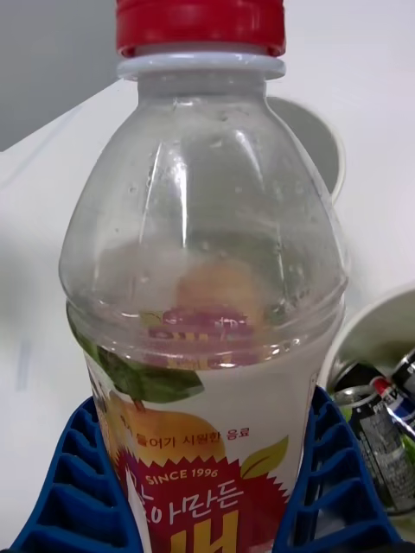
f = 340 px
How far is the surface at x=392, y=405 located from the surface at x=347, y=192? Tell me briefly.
The distance is about 350 mm.
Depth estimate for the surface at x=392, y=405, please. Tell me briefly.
That's 337 mm.
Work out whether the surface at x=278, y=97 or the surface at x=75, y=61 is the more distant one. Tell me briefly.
The surface at x=75, y=61, it's more distant.
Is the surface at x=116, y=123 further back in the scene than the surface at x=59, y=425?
Yep.
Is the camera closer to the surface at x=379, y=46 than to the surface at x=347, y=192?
Nope.
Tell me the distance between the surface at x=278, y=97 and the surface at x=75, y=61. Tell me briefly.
Estimated: 746 mm.
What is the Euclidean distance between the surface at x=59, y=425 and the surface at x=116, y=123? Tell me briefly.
Just about 617 mm.
